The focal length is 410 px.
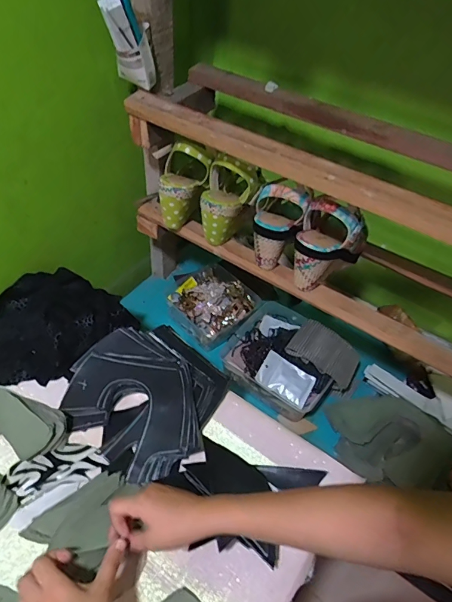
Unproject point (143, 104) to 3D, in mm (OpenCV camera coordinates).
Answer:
(-126, -298, 618)

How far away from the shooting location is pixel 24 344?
0.638 m

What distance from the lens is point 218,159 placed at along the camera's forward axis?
0.642 metres

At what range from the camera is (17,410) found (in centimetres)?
55.1

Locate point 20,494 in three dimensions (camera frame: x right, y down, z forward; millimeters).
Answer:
(-264, 249, 513)

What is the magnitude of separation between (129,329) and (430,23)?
630mm

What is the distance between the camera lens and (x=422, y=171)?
28.84 inches

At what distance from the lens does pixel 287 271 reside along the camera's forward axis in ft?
2.218

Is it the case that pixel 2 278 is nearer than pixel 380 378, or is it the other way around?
pixel 2 278

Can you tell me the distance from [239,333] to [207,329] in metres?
0.067

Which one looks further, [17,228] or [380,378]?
[380,378]

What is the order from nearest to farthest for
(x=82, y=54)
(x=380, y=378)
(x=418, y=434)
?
(x=82, y=54), (x=418, y=434), (x=380, y=378)

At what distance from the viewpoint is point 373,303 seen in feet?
3.223

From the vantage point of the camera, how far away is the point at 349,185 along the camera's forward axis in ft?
1.653

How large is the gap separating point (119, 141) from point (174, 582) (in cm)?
69.8

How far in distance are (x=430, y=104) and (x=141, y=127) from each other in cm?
48.4

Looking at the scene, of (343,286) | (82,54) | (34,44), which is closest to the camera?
(34,44)

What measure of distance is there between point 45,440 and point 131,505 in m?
0.177

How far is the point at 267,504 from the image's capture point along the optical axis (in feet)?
1.355

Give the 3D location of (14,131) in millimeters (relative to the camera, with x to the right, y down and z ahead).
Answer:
(-304, -243, 576)

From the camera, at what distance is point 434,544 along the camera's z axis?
32.0 cm

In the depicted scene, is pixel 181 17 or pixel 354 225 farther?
pixel 181 17

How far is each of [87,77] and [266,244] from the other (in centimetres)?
39.1
